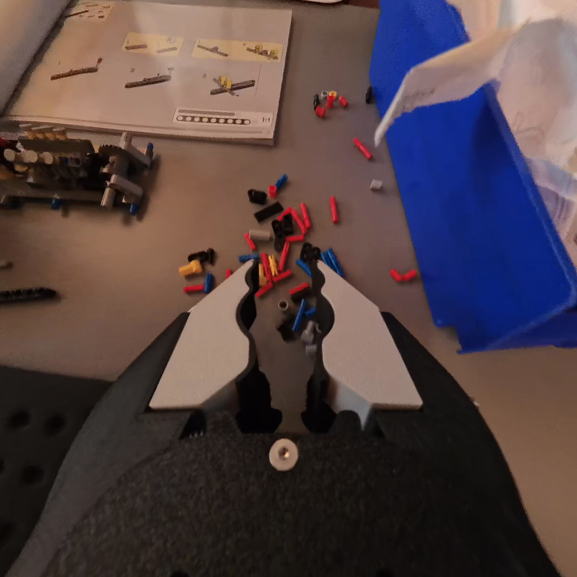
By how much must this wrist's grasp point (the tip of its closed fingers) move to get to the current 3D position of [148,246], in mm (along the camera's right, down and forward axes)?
(-112, -19, 43)

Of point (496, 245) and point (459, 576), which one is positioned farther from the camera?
point (496, 245)

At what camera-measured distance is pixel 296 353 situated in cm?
17.1

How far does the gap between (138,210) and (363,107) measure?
0.235 metres

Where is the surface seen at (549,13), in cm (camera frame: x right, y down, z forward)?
(8.7, -9.2, 8.1)

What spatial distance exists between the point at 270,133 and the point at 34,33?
0.270 metres

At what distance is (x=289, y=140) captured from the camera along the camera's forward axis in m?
0.228

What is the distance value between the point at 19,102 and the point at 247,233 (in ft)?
0.877

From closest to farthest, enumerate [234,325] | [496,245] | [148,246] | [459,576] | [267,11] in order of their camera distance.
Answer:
[459,576], [234,325], [496,245], [148,246], [267,11]

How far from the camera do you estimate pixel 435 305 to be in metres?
0.171

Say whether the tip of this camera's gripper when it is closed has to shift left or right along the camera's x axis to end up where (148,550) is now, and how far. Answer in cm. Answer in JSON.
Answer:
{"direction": "left", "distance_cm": 2.1}

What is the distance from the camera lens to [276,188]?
203 mm

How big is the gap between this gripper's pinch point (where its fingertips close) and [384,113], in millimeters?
186

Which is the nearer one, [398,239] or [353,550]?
[353,550]

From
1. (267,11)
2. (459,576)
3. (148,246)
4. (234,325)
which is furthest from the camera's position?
(267,11)

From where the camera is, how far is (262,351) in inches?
6.77

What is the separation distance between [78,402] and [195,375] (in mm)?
133

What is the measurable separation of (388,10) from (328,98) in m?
0.069

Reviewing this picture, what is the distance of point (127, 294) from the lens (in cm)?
18.4

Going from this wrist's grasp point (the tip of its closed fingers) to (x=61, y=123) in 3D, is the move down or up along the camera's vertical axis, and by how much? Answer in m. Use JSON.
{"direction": "up", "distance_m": 0.140}

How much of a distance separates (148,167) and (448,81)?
224 mm

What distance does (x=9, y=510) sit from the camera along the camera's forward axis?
12.3cm

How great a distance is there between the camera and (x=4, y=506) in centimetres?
12.4

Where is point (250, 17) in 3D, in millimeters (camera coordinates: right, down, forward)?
(-43, -309, 277)

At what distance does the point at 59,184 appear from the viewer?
200 millimetres

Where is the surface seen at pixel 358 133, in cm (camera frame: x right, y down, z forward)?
(6.7, -14.7, 23.1)

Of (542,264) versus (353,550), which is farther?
(542,264)
